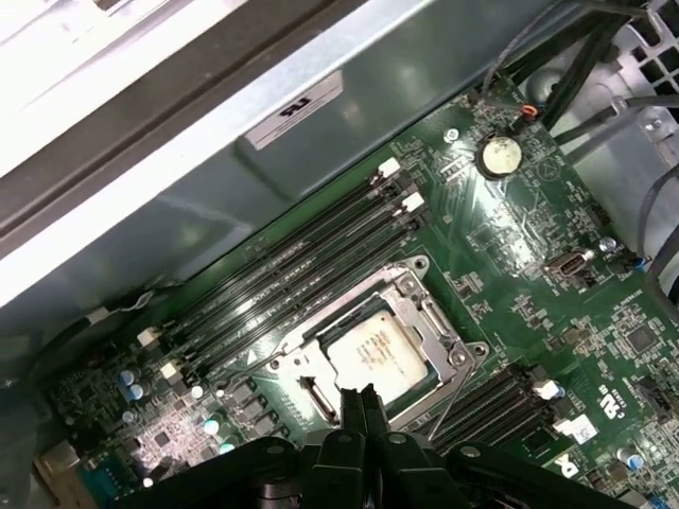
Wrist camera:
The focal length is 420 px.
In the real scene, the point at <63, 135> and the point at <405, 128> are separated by 17.7 centimetres, point to point.
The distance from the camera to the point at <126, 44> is 24.5 centimetres.
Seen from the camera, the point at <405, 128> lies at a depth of 22.2 centimetres.
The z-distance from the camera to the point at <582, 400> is 22.2 centimetres.
